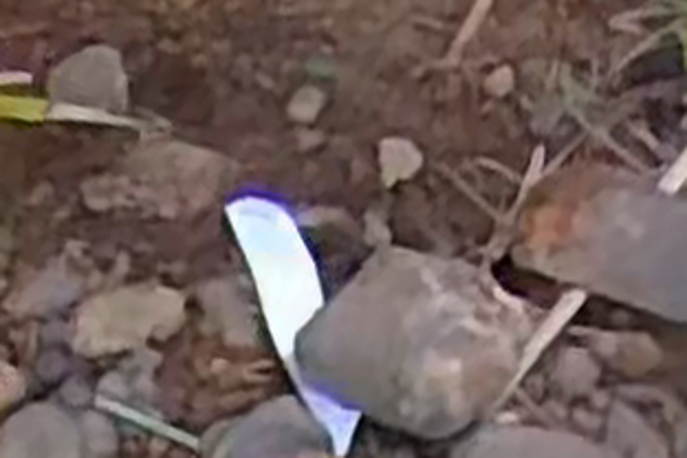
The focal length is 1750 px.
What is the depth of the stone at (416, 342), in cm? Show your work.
Endpoints: (337, 290), (498, 399)
True size ≈ 7.1 cm
Size in pixels = √((498 - 337)² + (399 - 290)²) = 194 px
Distance from the camera = focal length × true size / size in pixels = 1750 × 7.1 / 194 = 64.0 cm
